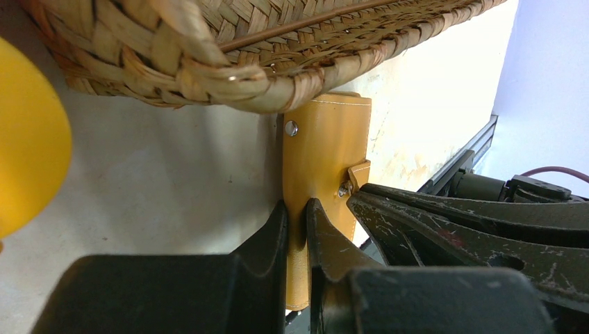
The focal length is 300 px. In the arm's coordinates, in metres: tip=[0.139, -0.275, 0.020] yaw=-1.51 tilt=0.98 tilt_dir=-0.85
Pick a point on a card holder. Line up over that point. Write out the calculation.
Card holder: at (323, 161)
Where the gripper would land: (299, 206)
Gap right in the image ≈ 0.010 m
Gap up in the image ≈ 0.021 m
Image right, in the arm's axes = (cos(yaw), sin(yaw)) = (cos(-1.51), sin(-1.51)) = (0.061, -0.998)
Image up, in the arm's axes = (-sin(yaw), cos(yaw)) = (0.998, 0.061)
Move = gap right × image right + gap up × image up = 0.010 × (0.061, -0.998) + 0.021 × (0.998, 0.061) = (0.022, -0.009) m
Goal = tip + move = (0.139, -0.275) + (0.022, -0.009) = (0.161, -0.284) m
Distance to move = √(0.022² + (-0.009)²) = 0.024 m
Lined up before the move (within 0.02 m)? 0.024 ≥ 0.02, so no
